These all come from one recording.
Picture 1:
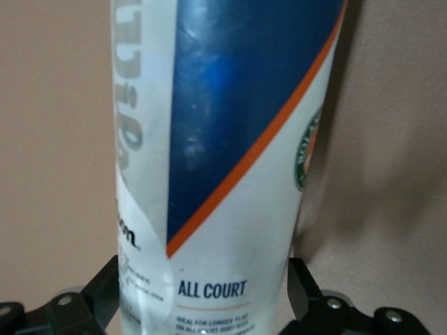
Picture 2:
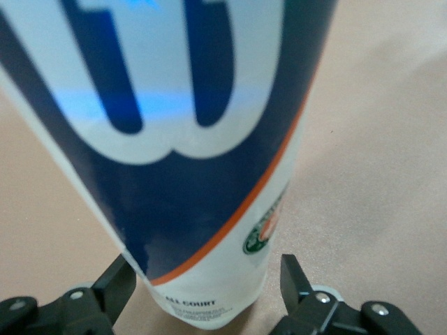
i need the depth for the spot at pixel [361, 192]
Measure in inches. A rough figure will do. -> 9 inches
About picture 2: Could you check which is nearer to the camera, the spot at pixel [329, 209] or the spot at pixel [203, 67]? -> The spot at pixel [203, 67]
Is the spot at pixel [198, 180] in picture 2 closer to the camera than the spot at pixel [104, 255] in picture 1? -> Yes
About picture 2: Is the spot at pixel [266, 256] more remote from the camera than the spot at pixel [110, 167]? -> Yes
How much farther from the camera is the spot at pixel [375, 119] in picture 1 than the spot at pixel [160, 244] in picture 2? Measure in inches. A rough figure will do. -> 1 inch
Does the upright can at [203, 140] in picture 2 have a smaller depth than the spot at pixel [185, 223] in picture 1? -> Yes
